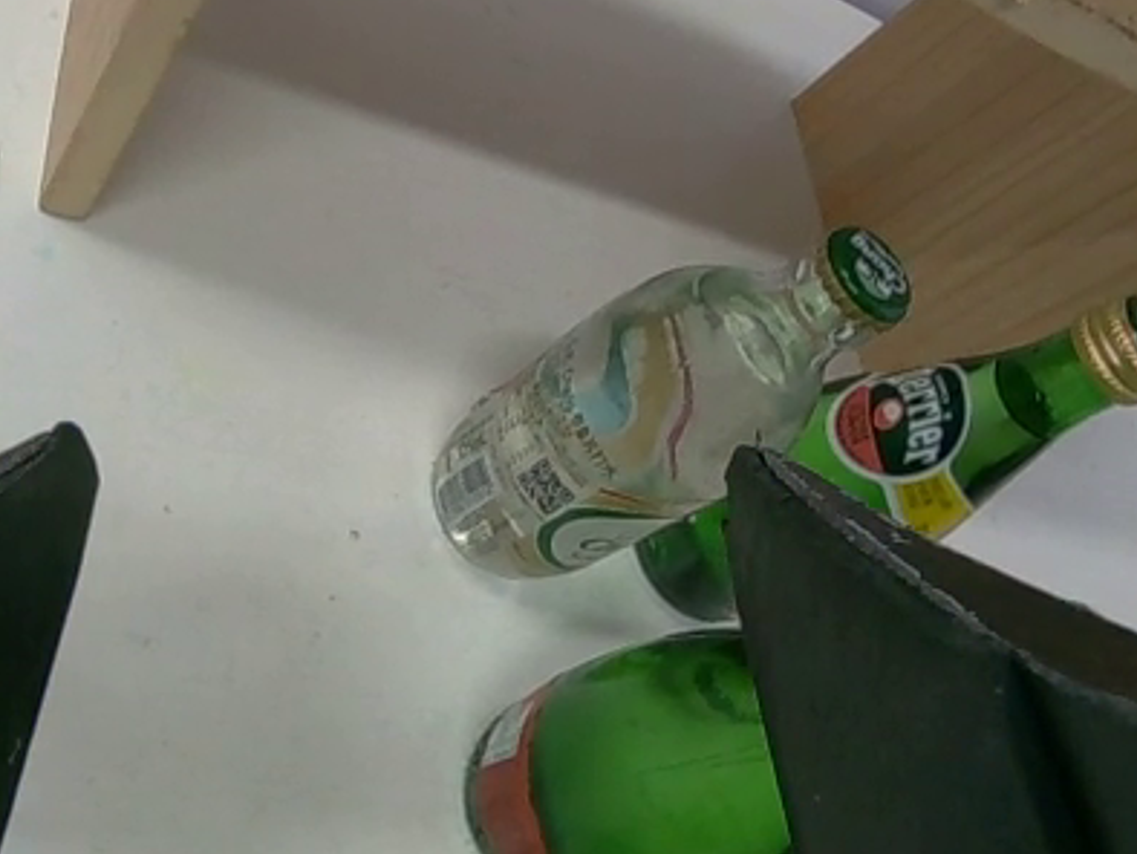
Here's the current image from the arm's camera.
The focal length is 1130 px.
Input: width of the green cap located at 867,278?
A) 4.4 cm
B) 2.6 cm
Output: B)
Input: Give me the direct distance from the green cap located at 867,278 to the green bottle located at 621,791.
A) 23.0 cm
B) 38.1 cm
C) 8.4 cm
D) 13.9 cm
Output: D)
Input: How far is the green bottle located at 621,791 from where the picture was taken?
A) 40.5 cm
B) 86.5 cm
C) 27.7 cm
D) 59.2 cm
Output: C)
Input: Please tell me the depth of the green cap located at 867,278 as seen from the camera.
A) 49.6 cm
B) 91.9 cm
C) 26.8 cm
Output: C)
